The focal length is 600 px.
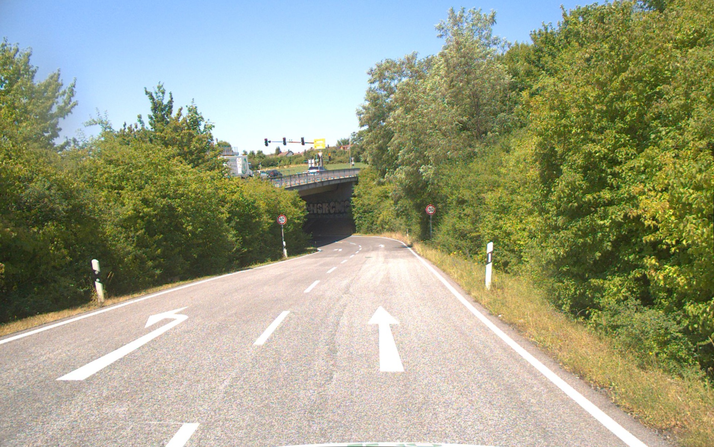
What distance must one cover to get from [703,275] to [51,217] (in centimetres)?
1154

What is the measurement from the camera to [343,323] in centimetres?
939

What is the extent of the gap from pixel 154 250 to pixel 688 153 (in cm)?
1480

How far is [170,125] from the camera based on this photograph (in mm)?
32633

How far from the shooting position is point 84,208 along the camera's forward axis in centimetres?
1370

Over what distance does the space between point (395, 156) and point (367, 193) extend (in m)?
34.5

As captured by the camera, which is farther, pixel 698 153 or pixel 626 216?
pixel 626 216

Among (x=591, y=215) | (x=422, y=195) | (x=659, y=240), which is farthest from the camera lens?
(x=422, y=195)

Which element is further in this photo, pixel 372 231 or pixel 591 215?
pixel 372 231

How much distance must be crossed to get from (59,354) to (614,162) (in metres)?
7.54

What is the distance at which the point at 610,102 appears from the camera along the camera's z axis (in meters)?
8.77

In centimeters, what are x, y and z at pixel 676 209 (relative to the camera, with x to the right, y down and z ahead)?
(334, -10, 639)

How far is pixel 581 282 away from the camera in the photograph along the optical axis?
9.42 m

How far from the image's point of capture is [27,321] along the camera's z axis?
10.1 metres

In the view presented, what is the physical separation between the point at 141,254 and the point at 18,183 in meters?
4.92

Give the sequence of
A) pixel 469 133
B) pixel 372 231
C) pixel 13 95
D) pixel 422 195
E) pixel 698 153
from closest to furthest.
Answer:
pixel 698 153 → pixel 13 95 → pixel 469 133 → pixel 422 195 → pixel 372 231

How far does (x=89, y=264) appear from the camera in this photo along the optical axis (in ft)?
45.8

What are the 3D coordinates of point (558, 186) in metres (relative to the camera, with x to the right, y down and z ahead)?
(3.15, -0.52, 9.68)

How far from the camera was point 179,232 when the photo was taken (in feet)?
66.7

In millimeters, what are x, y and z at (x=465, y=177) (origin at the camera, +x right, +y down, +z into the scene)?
(4051, -1579, 23716)

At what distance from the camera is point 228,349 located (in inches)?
288

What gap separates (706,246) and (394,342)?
3.76 metres

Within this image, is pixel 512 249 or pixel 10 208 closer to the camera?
pixel 10 208
